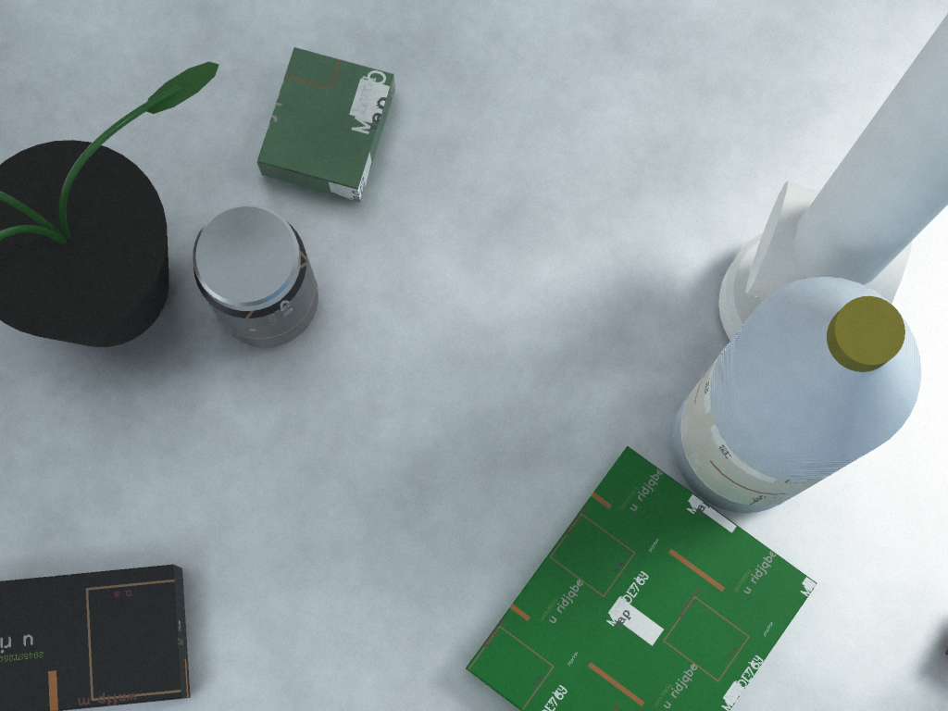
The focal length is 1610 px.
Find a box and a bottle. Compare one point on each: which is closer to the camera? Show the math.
Box: at (327, 124), depth ≈ 99.7 cm
Bottle: at (797, 394), depth ≈ 72.6 cm
Comparison: 72.6 < 99.7
Answer: bottle
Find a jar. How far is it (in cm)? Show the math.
Position in the image: (255, 275)
Edges: (207, 300), (304, 251)
Size in pixels = √((304 - 207)² + (300 - 251)²) = 109 px
Real size ≈ 6.2 cm
Depth = focal length × real size / size in pixels = 1610 × 6.2 / 109 = 91.6 cm
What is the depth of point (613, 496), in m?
0.952
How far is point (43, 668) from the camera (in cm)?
92.4
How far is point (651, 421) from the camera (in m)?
0.988
